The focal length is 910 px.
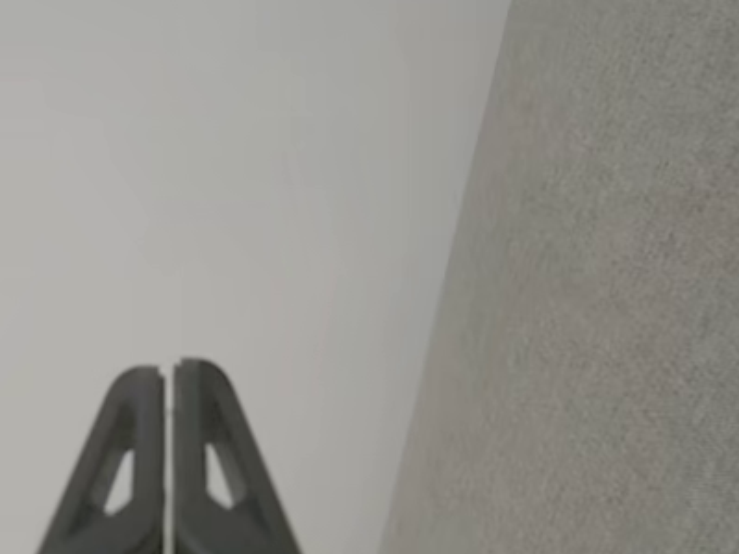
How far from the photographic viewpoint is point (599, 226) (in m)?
0.312

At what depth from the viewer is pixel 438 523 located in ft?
1.545

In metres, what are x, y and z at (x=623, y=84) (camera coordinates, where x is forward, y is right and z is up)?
(0.303, 0.076, 0.060)

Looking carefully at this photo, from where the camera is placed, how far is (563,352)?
13.22 inches

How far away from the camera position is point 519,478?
0.369 metres

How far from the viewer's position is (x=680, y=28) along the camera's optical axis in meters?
0.274

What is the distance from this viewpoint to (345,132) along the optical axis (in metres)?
0.535

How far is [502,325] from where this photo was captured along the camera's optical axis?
0.391 metres

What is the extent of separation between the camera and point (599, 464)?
1.009 ft

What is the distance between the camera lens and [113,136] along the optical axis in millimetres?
497
